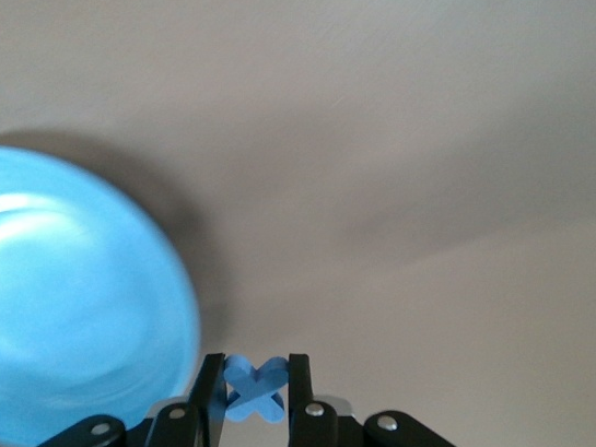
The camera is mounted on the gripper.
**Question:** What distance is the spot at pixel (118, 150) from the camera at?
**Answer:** 22.9 centimetres

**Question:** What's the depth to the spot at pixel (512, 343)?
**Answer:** 27.1 centimetres

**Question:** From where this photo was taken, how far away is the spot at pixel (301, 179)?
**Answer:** 23.5 centimetres

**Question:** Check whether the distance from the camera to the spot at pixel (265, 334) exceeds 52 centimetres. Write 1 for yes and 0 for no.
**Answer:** 0

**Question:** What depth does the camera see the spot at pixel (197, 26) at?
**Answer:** 20.7 centimetres

